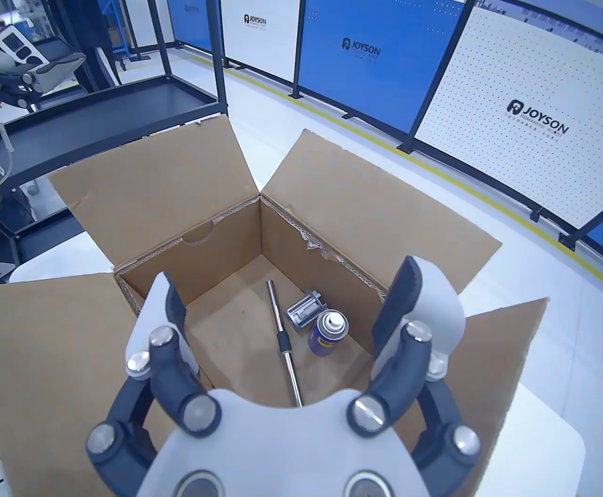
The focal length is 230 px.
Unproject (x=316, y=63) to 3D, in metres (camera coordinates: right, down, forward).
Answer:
(0.213, -1.774, 2.071)

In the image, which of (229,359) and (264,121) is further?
(264,121)

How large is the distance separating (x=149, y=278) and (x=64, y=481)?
0.205m

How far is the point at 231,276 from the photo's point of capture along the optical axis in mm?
437

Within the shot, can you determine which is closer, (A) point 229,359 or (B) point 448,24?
(A) point 229,359

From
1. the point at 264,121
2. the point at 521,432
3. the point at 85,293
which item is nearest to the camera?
the point at 85,293

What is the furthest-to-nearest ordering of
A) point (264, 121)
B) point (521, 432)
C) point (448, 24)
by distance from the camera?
point (264, 121)
point (448, 24)
point (521, 432)

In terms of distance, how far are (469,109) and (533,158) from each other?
0.551m

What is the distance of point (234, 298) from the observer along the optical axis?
413mm

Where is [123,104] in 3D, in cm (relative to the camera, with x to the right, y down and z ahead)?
(-50.0, -43.0, 63.8)

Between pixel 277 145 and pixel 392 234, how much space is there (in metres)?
1.777

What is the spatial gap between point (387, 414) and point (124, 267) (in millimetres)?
307

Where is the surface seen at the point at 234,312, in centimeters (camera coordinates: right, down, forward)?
(-10.3, 10.9, 39.9)

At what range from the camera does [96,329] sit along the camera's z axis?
206 millimetres

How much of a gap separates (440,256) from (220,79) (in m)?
0.739

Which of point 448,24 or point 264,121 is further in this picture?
point 264,121

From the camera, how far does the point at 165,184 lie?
0.912ft

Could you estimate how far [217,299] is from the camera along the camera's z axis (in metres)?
0.411

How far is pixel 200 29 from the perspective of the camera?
2.557 meters

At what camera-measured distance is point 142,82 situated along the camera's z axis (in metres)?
0.711

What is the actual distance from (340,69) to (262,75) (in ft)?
3.839

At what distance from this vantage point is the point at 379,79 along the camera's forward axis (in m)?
1.815

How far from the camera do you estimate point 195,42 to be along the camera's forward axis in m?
2.729
